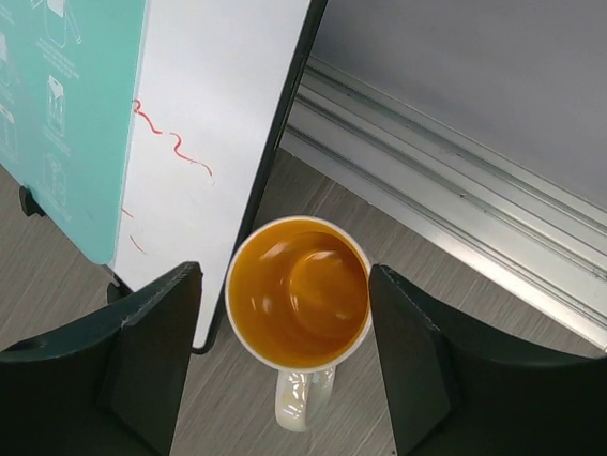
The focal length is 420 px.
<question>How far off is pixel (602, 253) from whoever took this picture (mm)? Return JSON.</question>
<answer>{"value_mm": 320}</answer>
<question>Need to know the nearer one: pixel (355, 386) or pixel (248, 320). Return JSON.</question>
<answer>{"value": "pixel (248, 320)"}</answer>
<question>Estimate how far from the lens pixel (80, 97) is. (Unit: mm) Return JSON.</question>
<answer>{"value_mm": 295}</answer>
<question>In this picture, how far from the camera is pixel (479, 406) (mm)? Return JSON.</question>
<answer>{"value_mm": 65}</answer>
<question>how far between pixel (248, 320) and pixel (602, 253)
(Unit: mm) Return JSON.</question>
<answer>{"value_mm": 269}</answer>
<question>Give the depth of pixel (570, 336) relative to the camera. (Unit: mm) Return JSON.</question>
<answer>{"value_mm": 308}</answer>
